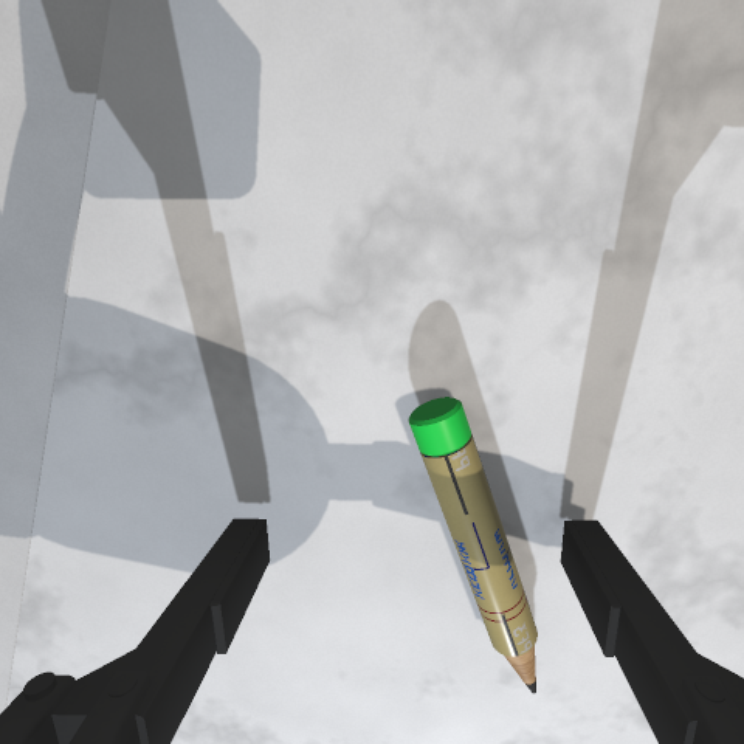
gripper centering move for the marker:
right by 1.7 centimetres and up by 1.0 centimetres
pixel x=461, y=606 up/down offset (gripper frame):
down by 3.2 centimetres
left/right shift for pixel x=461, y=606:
right by 1.6 centimetres
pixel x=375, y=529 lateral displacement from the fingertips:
left by 1.3 centimetres
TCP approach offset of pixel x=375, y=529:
0.7 centimetres
